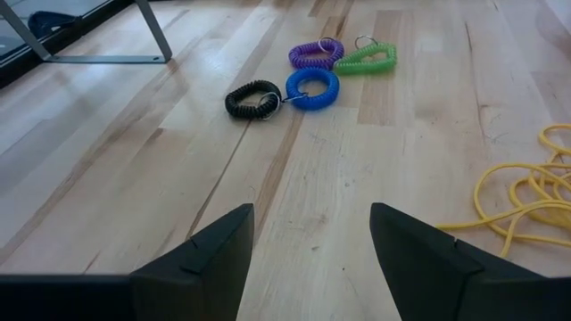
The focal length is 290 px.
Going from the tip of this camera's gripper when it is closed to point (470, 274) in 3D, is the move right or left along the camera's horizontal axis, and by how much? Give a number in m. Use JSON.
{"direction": "right", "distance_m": 0.027}

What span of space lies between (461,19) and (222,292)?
37.5 cm

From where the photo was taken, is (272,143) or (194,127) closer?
(272,143)

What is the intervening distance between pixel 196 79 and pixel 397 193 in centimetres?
24.1

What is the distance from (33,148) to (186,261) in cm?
30.4

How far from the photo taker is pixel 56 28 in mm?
439

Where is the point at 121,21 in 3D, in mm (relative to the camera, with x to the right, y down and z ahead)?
(-279, -239, 480)

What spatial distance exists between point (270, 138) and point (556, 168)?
186 mm

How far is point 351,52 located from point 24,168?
0.326m

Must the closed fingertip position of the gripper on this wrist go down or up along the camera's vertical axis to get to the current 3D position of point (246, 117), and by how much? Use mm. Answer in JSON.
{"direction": "up", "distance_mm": 59}

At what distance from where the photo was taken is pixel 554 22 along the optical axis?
0.283 meters

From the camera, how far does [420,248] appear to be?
0.074m

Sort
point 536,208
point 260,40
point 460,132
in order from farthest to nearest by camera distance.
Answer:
point 260,40 → point 460,132 → point 536,208

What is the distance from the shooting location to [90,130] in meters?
0.278

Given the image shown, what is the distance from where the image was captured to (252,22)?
15.55 inches

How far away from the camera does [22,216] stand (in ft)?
0.702

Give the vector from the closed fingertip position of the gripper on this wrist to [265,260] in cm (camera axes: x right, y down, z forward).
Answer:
(-2.3, 3.6, 5.4)

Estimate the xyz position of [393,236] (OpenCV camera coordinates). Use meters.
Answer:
(0.032, 0.022, 0.088)

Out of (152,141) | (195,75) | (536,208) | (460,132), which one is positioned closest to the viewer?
(536,208)

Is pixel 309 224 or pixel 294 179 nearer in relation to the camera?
pixel 309 224

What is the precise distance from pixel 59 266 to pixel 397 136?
9.55 inches

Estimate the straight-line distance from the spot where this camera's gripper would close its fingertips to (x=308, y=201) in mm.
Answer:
76

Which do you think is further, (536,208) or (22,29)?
(22,29)

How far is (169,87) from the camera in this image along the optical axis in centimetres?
31.0

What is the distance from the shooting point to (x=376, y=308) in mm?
138

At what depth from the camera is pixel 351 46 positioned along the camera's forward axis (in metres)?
0.311

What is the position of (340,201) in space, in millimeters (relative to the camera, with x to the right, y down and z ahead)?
(33, 24, 182)
